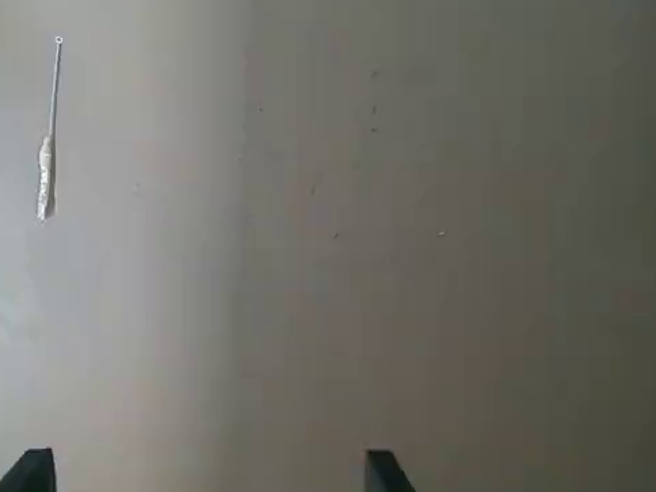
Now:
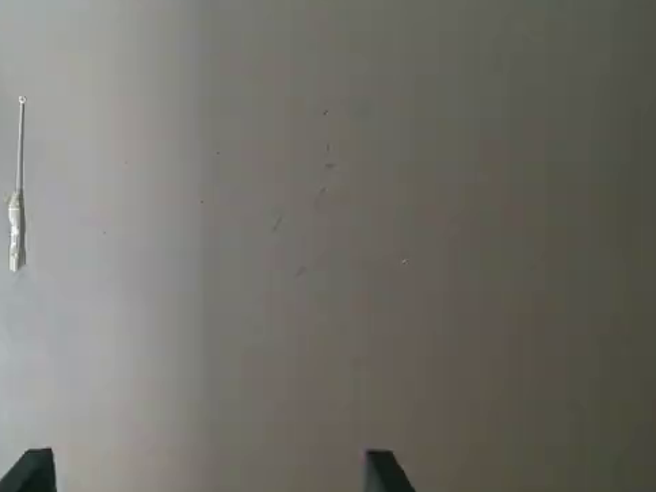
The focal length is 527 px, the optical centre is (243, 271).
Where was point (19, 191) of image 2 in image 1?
[51, 137]
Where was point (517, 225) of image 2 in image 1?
[557, 207]
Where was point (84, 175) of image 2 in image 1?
[120, 123]
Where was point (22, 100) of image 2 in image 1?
[59, 41]
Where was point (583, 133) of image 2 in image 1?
[637, 116]
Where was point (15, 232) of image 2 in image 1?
[45, 179]
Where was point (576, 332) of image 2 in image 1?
[604, 318]
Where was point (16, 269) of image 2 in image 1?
[44, 217]
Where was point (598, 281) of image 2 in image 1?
[632, 268]
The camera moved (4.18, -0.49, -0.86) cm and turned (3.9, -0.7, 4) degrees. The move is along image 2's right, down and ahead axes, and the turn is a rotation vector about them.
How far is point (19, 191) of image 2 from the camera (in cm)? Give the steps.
In image 1: (51, 137)
Lens distortion: small
With the camera's turn undone = (51, 137) rotated by (-3.9, 0.7, -4) degrees = (53, 188)
Shift in x = 53 - 19 = 34 px
Pixels from centre = 53 - 243 = -190 px
Depth = (focal length × move right - pixels from centre × move ahead) / shift = (527 × 4.18 - (-190) × (-0.86)) / 34 = (2202.86 - 163.4) / 34 = 2039.46 / 34 = 60.0 cm
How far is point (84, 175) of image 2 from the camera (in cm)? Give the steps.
In image 1: (120, 123)
Lens distortion: small
With the camera's turn undone = (120, 123) rotated by (-3.9, 0.7, -4) degrees = (120, 170)
Shift in x = 120 - 84 = 36 px
Pixels from centre = 120 - 243 = -123 px
Depth = (focal length × move right - pixels from centre × move ahead) / shift = (527 × 4.18 - (-123) × (-0.86)) / 36 = (2202.86 - 105.78) / 36 = 2097.08 / 36 = 58.3 cm
